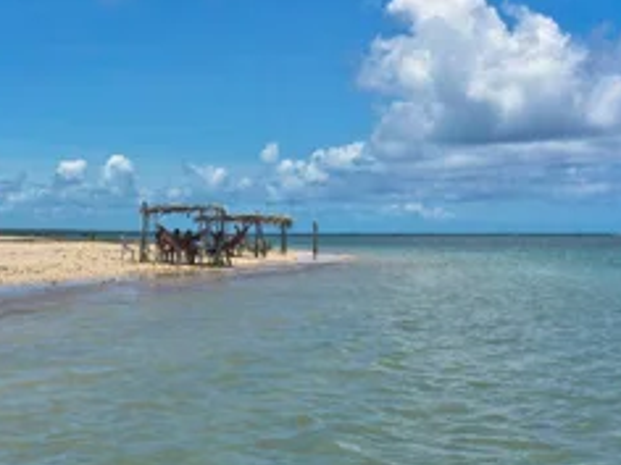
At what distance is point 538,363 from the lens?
15.4m

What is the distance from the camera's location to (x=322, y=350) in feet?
53.3

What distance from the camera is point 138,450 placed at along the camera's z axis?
28.4 ft

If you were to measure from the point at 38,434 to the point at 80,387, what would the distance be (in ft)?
8.90

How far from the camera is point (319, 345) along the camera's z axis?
55.7ft

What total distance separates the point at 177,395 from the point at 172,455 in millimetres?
3040

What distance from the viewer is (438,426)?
1021 cm

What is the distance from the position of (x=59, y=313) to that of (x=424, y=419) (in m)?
12.6

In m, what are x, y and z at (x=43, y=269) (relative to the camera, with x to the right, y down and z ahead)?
(-10.75, 1.49, 37.35)

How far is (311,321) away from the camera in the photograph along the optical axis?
21405 mm

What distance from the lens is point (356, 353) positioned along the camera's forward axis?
52.4 feet

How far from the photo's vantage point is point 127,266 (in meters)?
42.8

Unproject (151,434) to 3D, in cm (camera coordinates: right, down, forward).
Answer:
(-158, 199, 929)

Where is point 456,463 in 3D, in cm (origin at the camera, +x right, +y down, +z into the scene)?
(125, 203, 864)

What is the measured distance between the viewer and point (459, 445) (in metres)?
9.38
